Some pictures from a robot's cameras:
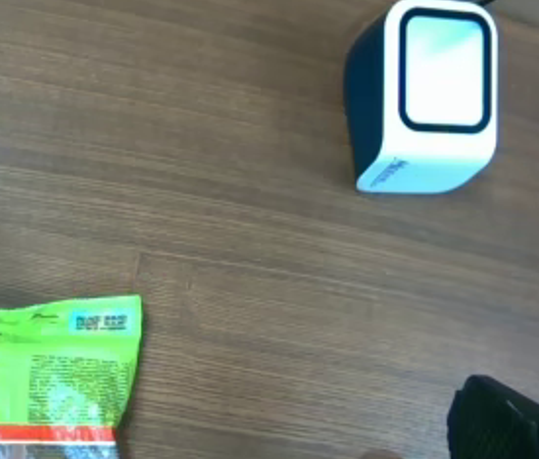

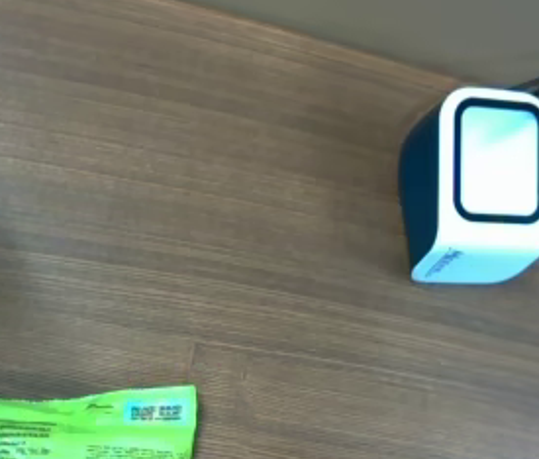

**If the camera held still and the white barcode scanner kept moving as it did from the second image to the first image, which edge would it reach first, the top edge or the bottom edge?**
the top edge

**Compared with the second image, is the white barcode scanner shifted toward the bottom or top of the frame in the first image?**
top

